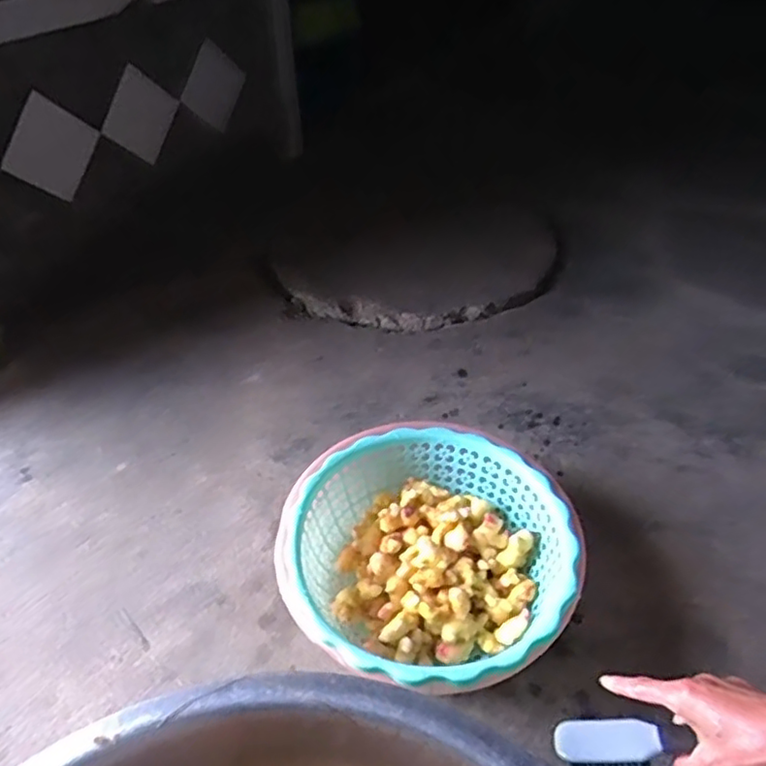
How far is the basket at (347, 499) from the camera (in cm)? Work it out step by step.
Opposite edges: (274, 558), (585, 558)
Physical span ≈ 36.1 cm
Apparent span = 585 - 274 = 311 px
Focal length ≈ 630 px
Depth = focal length · physical span / apparent span = 630 · 36.1 / 311 = 73.1 cm
